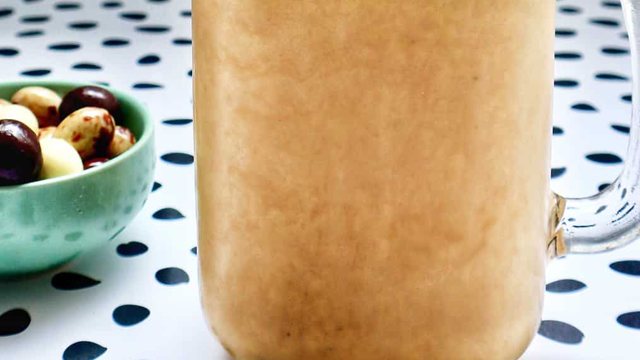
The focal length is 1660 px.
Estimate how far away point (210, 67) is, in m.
0.359
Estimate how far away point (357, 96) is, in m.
0.340
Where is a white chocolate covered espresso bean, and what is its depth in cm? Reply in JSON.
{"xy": [88, 131], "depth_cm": 41.8}
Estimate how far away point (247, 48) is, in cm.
34.8
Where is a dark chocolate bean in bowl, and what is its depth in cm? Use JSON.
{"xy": [11, 151], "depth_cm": 38.5}
